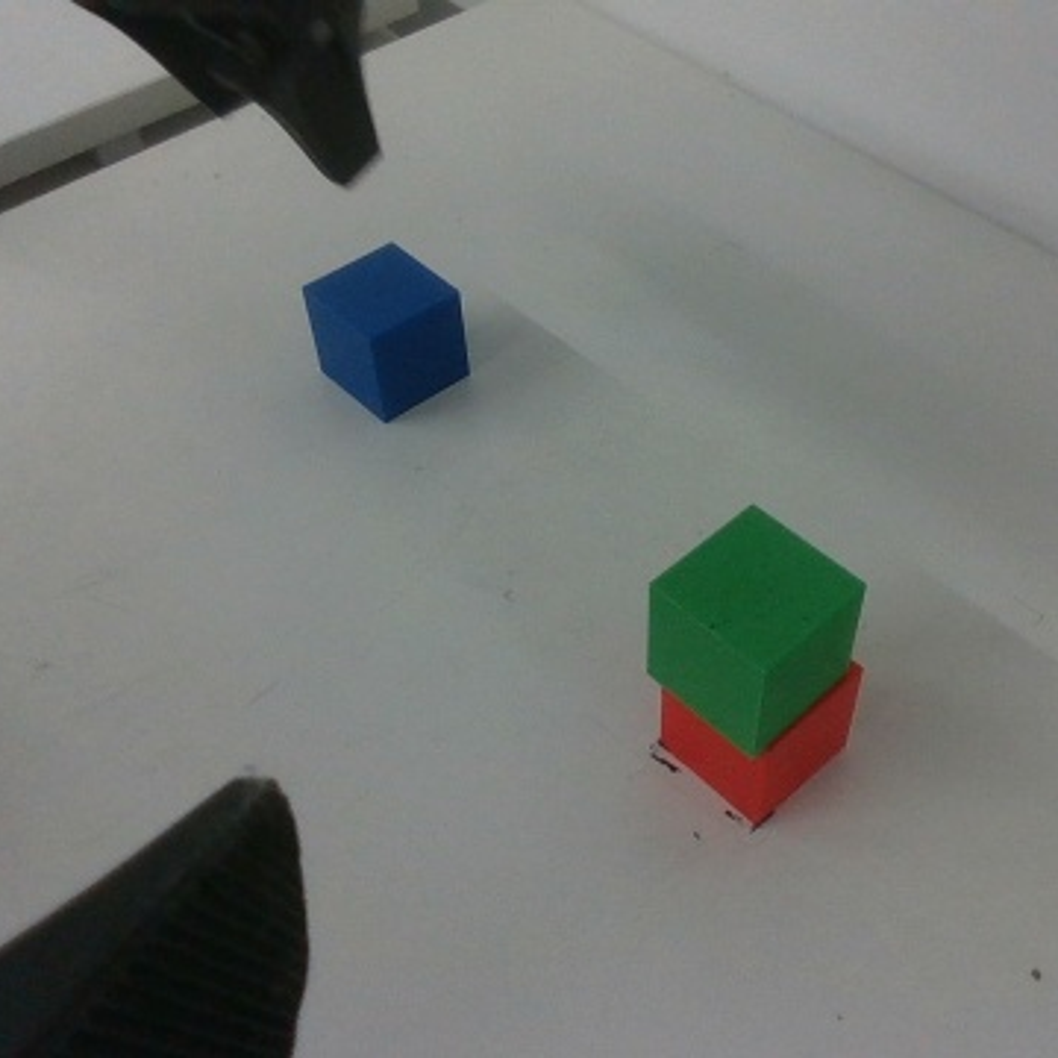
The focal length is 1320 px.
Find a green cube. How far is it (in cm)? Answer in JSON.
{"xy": [759, 601], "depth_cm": 41.9}
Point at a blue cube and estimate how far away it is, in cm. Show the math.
Position in the image: (386, 307)
Endpoints: (356, 263), (423, 397)
Apparent size = √((423 - 356)² + (397 - 263)²) = 150 px
Physical size ≈ 6.7 cm
Depth = focal length × physical size / apparent size = 1320 × 6.7 / 150 = 59.0 cm
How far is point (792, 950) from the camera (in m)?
0.446
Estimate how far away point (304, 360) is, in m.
0.641
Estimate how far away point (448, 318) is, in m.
0.599
